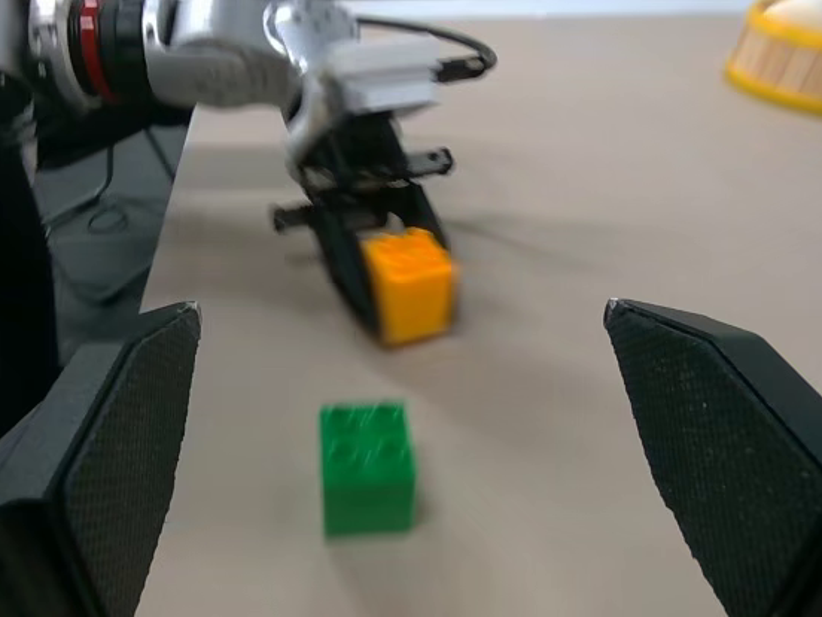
**Question:** in the photo, does the green cube located at [368, 465] have to go down or up to get to the held yellow cube located at [407, 286]?
**Answer:** up

**Question:** Based on the photo, is the green cube located at [368, 465] narrow enough to grip with fingers that open to 40 millimetres?
**Answer:** yes

